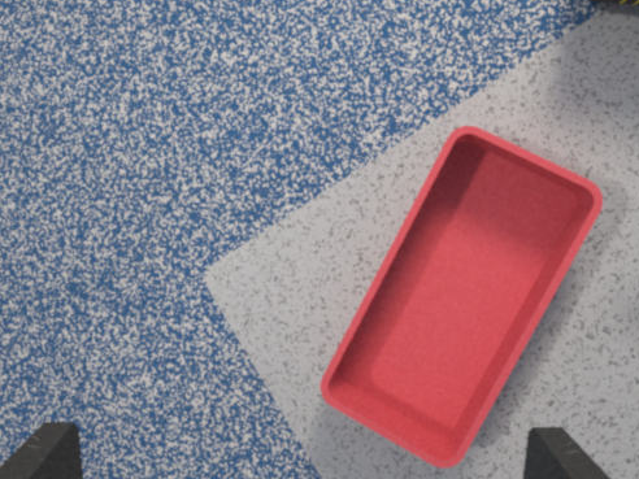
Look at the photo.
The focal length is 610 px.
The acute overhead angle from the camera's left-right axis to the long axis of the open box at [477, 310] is 63 degrees.
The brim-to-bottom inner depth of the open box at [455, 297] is 0.032 meters.
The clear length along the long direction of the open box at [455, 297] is 0.138 meters.
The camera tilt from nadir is 10 degrees.
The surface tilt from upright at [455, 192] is 90 degrees.
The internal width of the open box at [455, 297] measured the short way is 0.065 meters.
